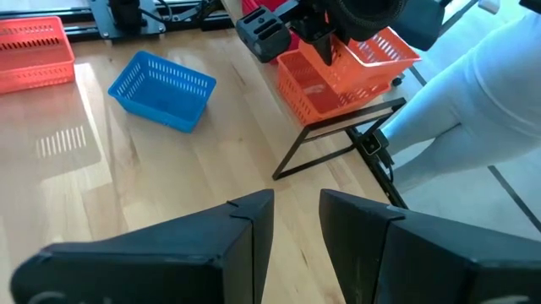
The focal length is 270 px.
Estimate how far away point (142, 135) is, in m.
0.503
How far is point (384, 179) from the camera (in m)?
0.582
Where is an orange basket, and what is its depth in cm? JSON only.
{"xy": [36, 54], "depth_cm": 50.8}
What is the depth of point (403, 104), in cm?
46.2
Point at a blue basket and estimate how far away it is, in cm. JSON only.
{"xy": [162, 91], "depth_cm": 55.3}
